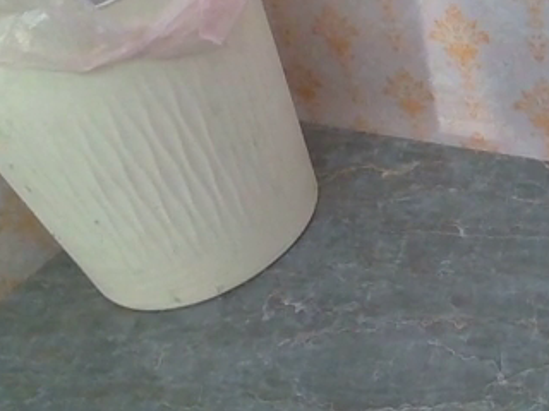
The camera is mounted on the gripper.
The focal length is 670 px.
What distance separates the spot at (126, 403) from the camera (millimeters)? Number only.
490
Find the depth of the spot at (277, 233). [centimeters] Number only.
54.7
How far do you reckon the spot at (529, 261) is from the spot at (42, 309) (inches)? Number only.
16.6
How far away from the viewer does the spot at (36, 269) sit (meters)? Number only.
0.742
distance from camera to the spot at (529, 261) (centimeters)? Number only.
45.5
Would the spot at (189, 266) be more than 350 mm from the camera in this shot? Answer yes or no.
yes
